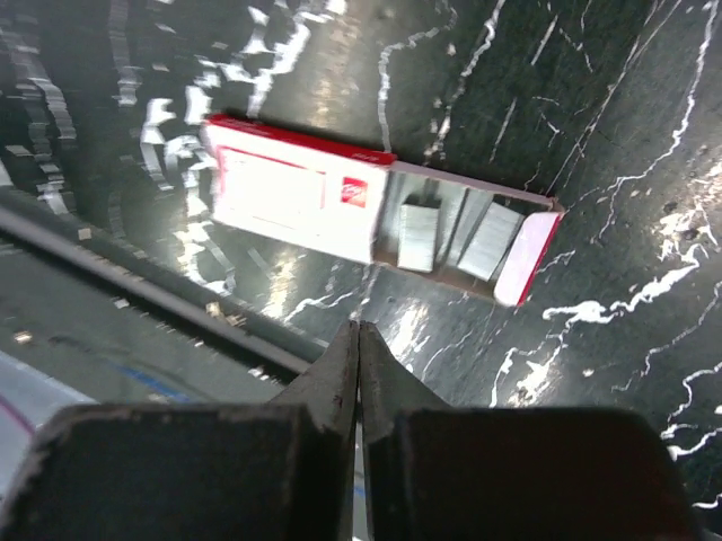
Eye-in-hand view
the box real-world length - 118mm
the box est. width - 41mm
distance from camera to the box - 153mm
